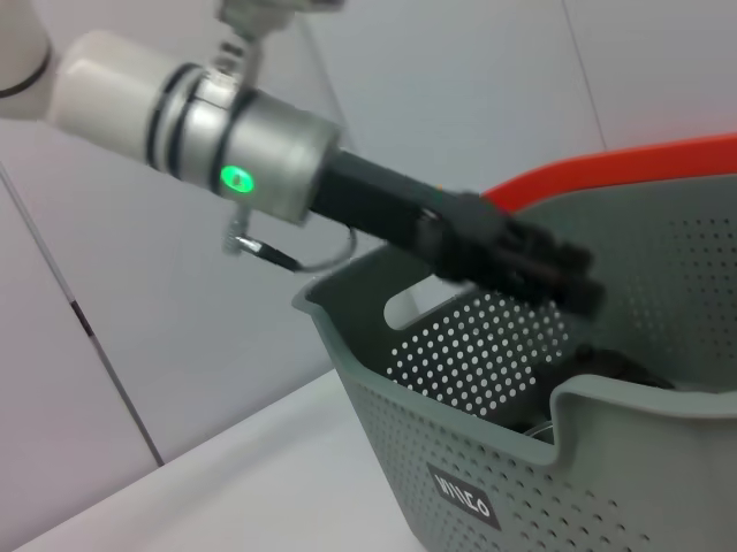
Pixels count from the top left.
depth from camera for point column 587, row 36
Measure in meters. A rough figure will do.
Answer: Roughly 0.52 m
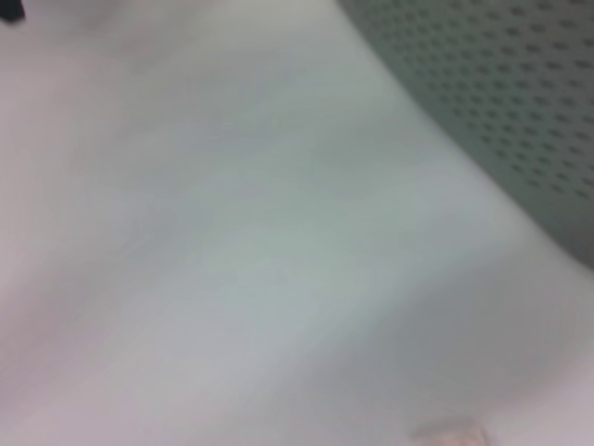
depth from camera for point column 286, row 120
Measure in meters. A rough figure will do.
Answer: Roughly 0.35 m
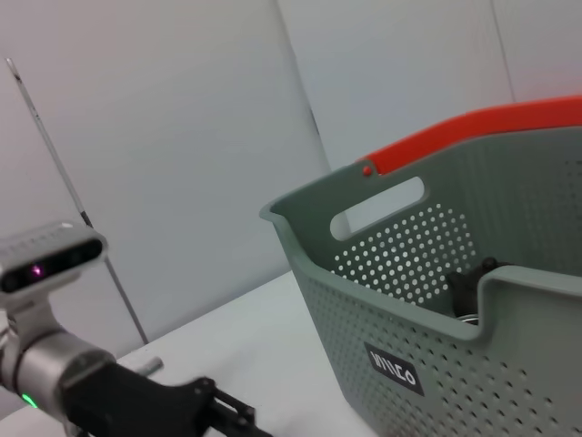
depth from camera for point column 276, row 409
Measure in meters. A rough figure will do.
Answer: Roughly 0.55 m
